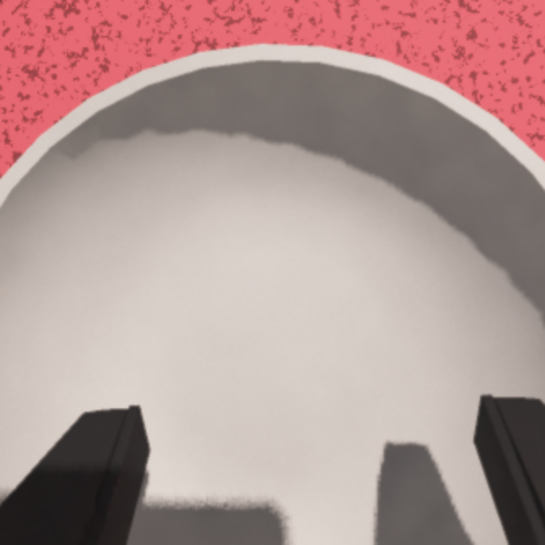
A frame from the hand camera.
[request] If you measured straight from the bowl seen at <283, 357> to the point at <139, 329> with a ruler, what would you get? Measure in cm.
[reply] About 3.7 cm.
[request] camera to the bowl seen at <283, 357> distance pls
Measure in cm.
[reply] About 14.2 cm.
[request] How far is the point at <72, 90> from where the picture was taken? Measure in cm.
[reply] About 14.6 cm.
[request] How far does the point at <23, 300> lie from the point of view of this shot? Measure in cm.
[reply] About 12.9 cm.
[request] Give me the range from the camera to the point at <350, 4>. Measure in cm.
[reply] About 13.8 cm.
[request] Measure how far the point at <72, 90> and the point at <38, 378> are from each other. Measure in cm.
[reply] About 7.2 cm.
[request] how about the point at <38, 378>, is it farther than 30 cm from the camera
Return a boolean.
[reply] False
